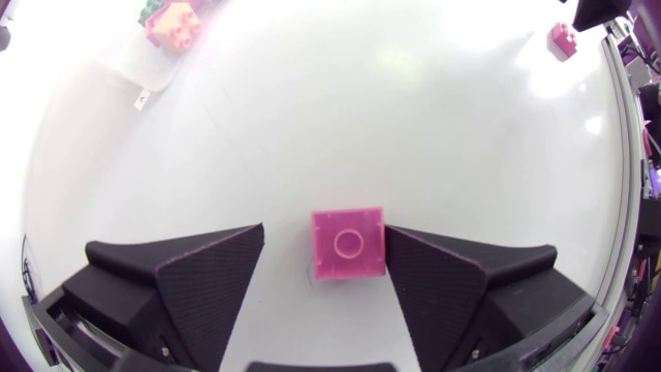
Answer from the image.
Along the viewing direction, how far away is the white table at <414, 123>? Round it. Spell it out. Thirteen centimetres
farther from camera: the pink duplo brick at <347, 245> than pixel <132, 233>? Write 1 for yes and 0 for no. 0
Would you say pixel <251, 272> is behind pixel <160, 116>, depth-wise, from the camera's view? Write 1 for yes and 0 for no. 0
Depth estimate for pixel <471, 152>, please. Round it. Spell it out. Twelve centimetres
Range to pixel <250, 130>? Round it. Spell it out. Fourteen centimetres
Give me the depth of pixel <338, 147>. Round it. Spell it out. Thirteen centimetres
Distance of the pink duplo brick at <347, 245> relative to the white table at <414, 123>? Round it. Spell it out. Eight centimetres
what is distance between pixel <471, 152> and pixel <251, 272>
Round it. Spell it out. Fourteen centimetres
